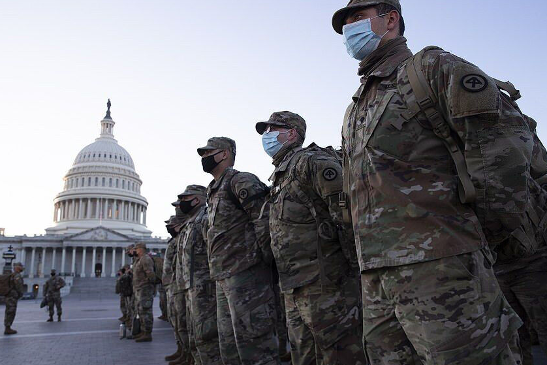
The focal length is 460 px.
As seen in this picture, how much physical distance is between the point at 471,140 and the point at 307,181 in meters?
1.98

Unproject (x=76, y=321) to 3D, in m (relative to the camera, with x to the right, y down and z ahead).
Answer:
(-7.58, 5.33, 17.48)

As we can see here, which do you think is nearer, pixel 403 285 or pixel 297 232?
pixel 403 285

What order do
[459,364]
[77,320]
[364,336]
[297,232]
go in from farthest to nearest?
[77,320] → [297,232] → [364,336] → [459,364]

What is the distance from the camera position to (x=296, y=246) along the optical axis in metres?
3.85

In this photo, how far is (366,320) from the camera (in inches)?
92.0

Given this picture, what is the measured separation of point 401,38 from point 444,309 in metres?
1.57

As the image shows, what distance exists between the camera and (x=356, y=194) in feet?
7.82

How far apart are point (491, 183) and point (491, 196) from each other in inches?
2.5

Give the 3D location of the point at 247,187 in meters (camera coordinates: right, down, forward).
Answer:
(-0.28, 0.05, 4.91)

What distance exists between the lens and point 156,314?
2157 centimetres

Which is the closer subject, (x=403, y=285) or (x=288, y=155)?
(x=403, y=285)

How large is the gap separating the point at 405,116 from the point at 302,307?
2028mm

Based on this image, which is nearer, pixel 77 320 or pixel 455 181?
pixel 455 181

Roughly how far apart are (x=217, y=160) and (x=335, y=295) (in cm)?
271

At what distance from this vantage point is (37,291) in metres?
58.2

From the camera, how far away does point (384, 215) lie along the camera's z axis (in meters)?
2.18

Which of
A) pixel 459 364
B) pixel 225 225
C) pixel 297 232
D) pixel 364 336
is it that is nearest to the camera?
pixel 459 364

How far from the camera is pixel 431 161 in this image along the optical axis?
217cm

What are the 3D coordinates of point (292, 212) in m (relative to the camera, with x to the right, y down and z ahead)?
(0.16, 0.26, 3.97)

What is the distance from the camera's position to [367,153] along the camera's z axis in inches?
92.3

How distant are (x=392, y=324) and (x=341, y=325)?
1431 mm

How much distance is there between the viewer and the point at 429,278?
2003 mm
